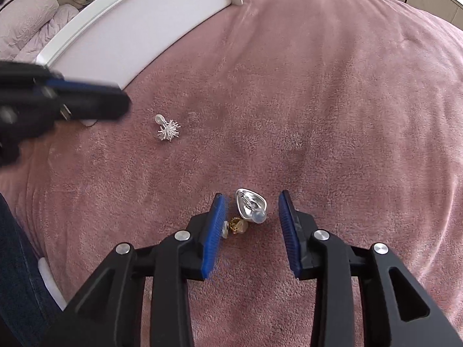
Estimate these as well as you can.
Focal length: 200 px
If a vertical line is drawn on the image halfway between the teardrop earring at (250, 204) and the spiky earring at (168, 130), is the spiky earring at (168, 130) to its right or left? left
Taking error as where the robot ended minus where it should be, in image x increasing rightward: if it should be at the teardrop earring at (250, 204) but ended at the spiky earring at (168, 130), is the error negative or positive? negative
